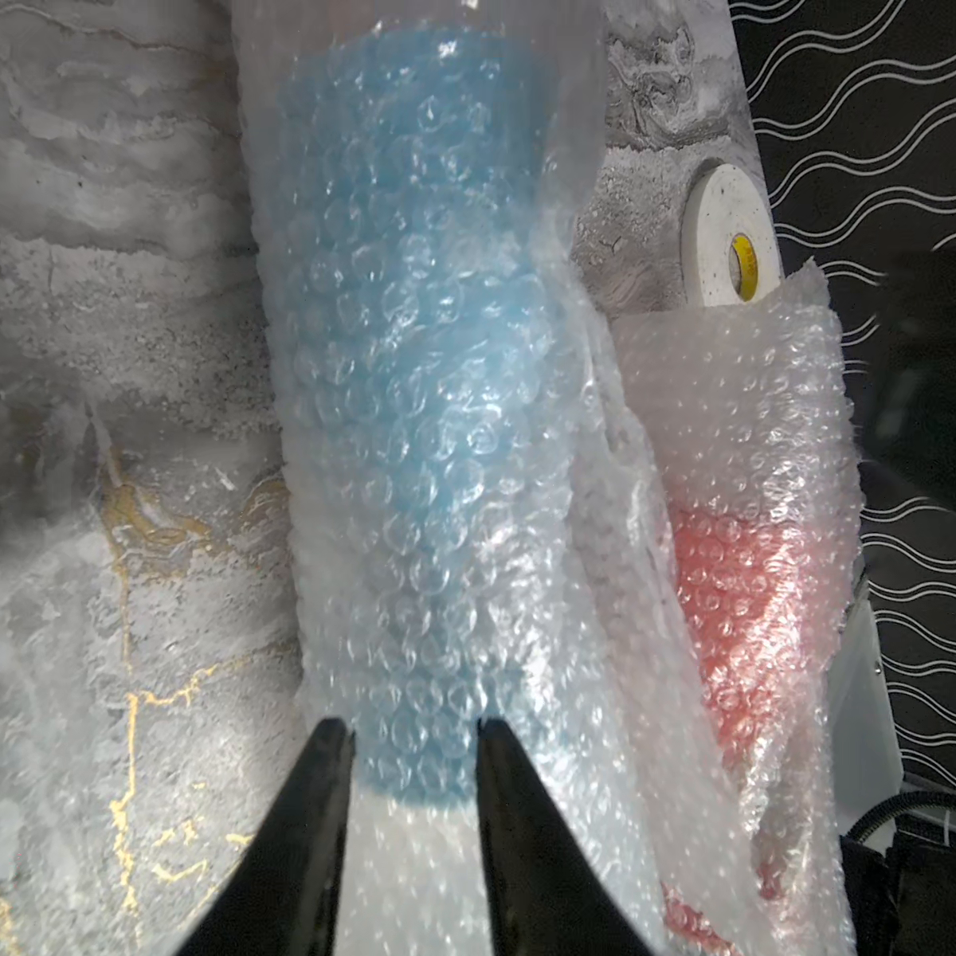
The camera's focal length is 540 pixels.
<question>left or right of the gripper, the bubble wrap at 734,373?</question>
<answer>right</answer>
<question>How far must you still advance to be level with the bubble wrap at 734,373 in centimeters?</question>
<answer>14.1 cm</answer>
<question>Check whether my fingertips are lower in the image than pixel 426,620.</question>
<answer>yes</answer>
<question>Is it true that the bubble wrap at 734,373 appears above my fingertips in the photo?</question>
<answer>yes</answer>
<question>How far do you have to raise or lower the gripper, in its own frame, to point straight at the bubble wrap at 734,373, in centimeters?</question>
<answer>up: 2.1 cm</answer>
